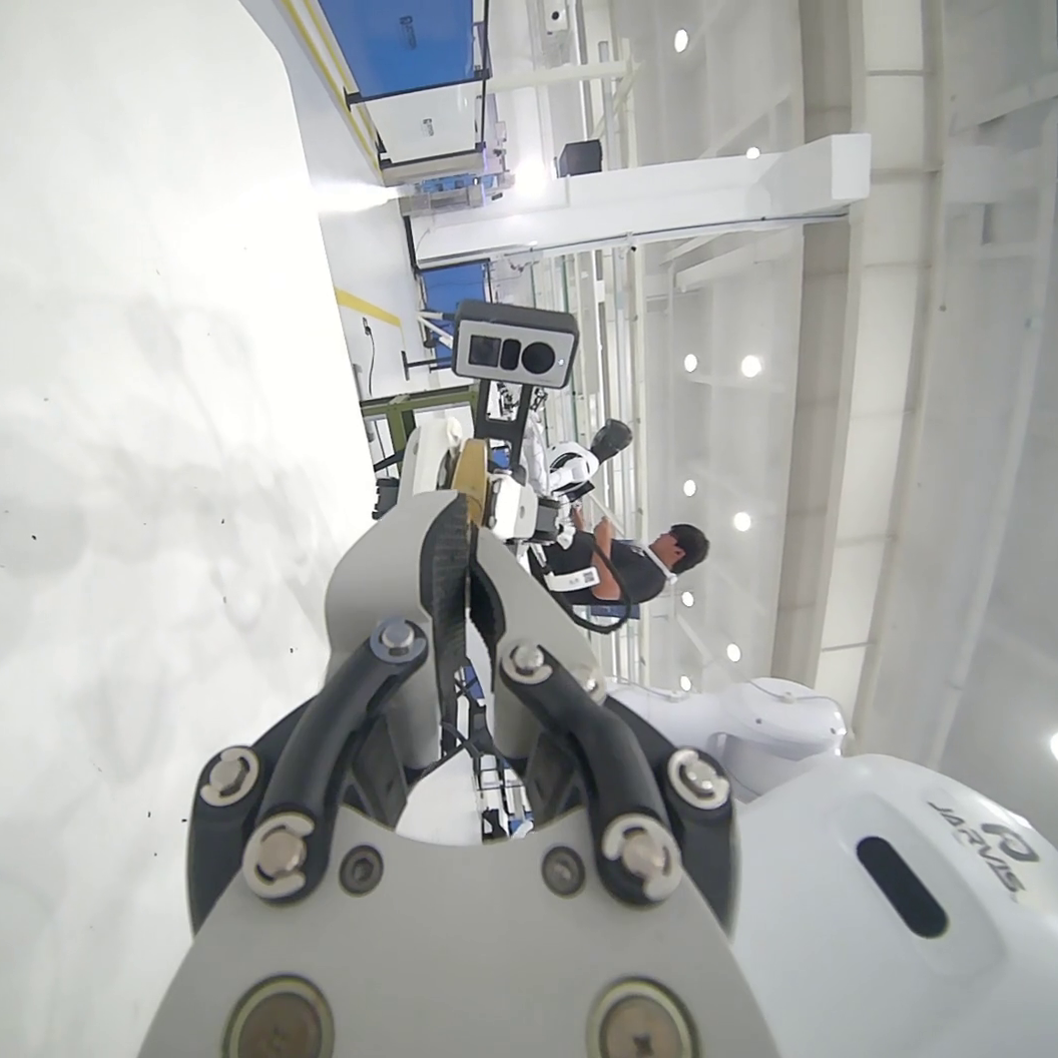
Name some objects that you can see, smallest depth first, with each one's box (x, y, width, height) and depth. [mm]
- green metal frame: [360, 385, 119, 67]; 1791 mm
- blue partition panel: [321, 0, 154, 98]; 2946 mm

